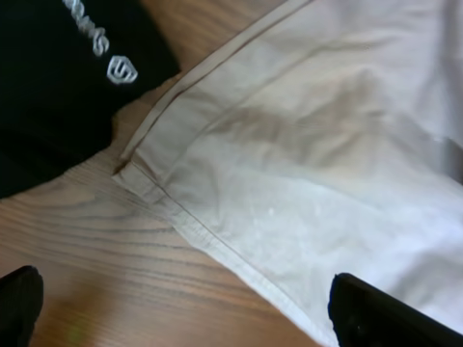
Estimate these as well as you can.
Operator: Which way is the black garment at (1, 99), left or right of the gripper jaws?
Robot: Left
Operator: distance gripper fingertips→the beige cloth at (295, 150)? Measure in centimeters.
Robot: 16.0 centimeters
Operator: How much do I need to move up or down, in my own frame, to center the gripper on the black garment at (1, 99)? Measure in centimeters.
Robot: 2.6 centimeters up
